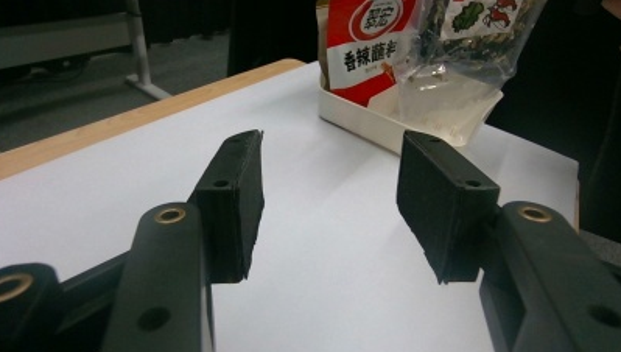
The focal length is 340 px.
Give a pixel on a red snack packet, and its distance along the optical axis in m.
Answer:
[369,39], 0.464 m

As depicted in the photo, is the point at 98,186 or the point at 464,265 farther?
the point at 98,186

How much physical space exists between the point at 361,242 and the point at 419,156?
0.818ft

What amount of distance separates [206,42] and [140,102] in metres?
1.013

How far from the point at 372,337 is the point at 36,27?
1.812 meters

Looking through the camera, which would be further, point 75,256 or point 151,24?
point 151,24

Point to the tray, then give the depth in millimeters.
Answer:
[360,120], 471 millimeters

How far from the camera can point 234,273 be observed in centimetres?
8.7

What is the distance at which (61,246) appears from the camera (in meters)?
0.281

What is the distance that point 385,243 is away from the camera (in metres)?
0.339

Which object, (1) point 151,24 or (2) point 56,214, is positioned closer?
(2) point 56,214

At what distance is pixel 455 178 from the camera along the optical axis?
81 mm

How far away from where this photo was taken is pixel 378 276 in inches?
12.01

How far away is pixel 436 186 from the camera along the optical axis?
0.286 feet

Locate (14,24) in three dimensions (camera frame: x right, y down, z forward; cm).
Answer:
(-136.7, -70.2, 154.4)

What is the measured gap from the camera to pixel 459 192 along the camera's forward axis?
0.256 feet

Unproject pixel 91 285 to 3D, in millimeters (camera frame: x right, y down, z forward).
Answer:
(-44, 22, 67)

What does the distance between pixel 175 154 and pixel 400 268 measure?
283mm

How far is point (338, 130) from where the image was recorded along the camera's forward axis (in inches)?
19.86
